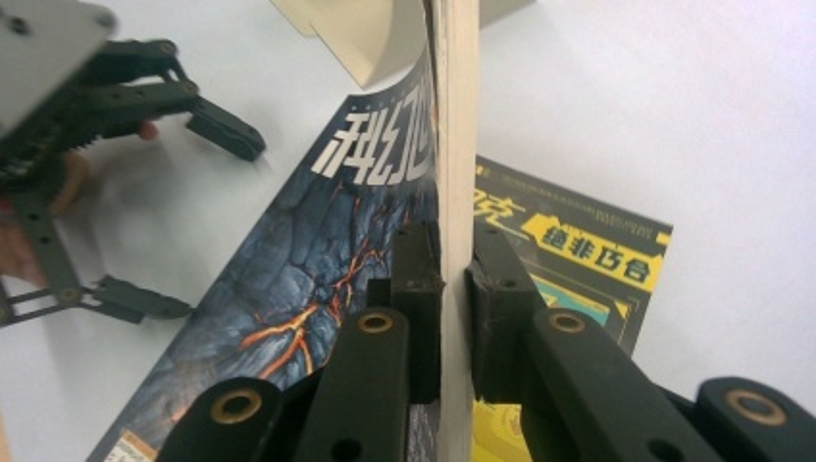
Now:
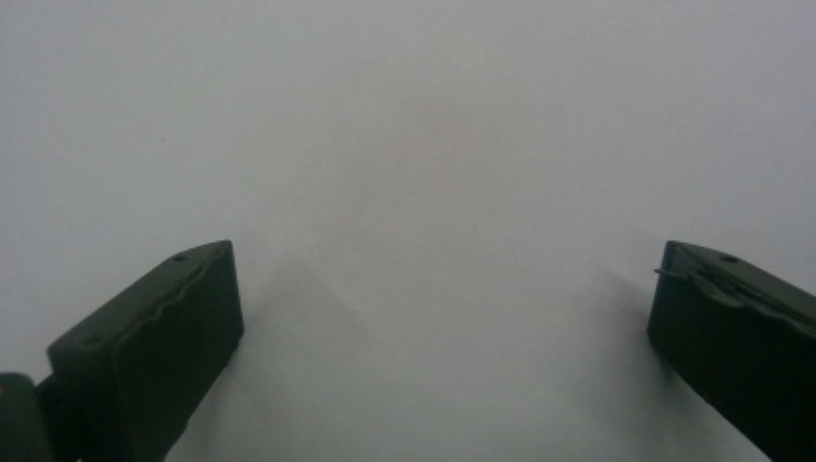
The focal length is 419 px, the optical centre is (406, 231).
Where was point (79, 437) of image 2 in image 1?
on the gripper
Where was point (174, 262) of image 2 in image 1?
on the gripper
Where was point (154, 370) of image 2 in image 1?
on the gripper
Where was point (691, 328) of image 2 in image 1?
on the gripper
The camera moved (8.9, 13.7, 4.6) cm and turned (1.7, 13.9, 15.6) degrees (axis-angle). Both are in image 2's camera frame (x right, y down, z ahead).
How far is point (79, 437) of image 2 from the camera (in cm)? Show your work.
In image 1: it moves with the camera, so can't triangulate
Depth by eye ≈ 5.3 cm
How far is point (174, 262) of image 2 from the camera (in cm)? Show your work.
In image 1: it moves with the camera, so can't triangulate
Depth by eye ≈ 7.4 cm
